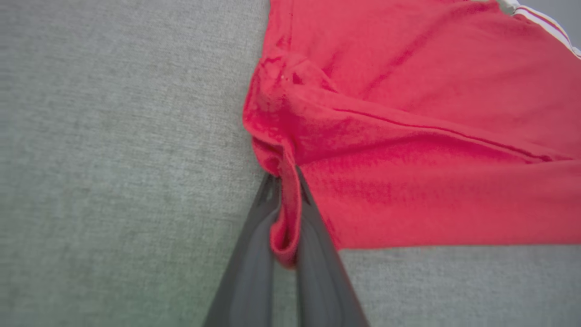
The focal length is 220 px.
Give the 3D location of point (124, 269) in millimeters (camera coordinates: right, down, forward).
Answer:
(-63, 42, 83)

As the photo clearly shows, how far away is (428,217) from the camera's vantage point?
0.114m

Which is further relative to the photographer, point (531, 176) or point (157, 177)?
point (531, 176)

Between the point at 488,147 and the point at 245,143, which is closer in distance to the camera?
the point at 245,143

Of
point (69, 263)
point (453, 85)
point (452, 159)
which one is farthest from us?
point (453, 85)

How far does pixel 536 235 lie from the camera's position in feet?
0.396

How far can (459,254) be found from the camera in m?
0.108

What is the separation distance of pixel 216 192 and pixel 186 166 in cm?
1.7

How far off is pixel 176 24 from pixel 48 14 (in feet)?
0.228

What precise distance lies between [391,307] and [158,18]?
0.190 meters

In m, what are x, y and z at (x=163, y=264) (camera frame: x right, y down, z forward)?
(-0.049, 0.041, 0.086)

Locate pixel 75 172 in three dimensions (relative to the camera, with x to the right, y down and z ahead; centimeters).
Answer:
(-8.8, 0.6, 8.9)

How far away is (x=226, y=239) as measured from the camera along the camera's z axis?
92 mm

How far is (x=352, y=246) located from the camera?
10.0 centimetres

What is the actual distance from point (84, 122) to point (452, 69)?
22.1 cm

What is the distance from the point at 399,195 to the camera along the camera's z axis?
11.2cm

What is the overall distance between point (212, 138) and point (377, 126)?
79 millimetres

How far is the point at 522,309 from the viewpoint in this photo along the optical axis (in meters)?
0.106

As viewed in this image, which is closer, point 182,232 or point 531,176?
point 182,232

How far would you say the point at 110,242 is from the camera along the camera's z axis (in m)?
0.084

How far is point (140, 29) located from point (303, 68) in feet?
0.304

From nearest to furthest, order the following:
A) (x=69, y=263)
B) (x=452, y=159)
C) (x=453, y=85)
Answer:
(x=69, y=263), (x=452, y=159), (x=453, y=85)

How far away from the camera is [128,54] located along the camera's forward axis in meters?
0.112
